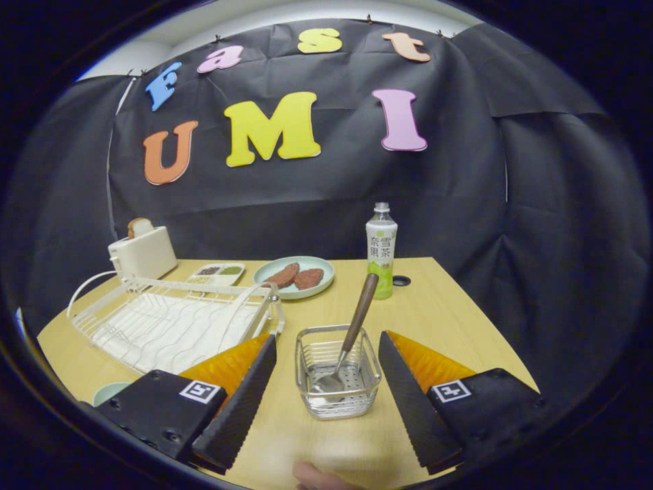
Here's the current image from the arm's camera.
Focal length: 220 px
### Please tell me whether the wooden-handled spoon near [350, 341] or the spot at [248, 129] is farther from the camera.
The spot at [248, 129].

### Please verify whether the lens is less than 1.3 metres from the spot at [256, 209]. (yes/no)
Yes.

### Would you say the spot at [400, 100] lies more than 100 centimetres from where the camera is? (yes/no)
No.

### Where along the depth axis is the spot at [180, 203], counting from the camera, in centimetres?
72.8 centimetres.

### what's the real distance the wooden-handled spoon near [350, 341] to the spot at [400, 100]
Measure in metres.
0.824 metres.

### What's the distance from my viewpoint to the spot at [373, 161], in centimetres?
65.5 centimetres.

